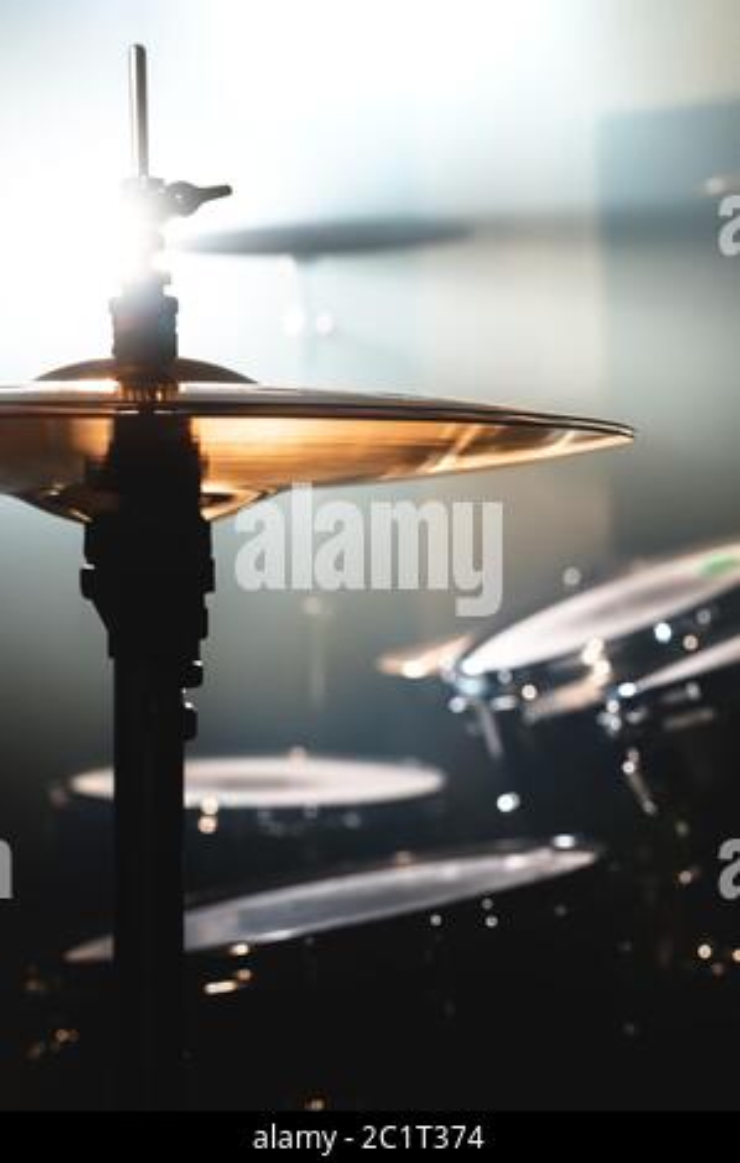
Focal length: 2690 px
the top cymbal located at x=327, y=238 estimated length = 1.3 feet
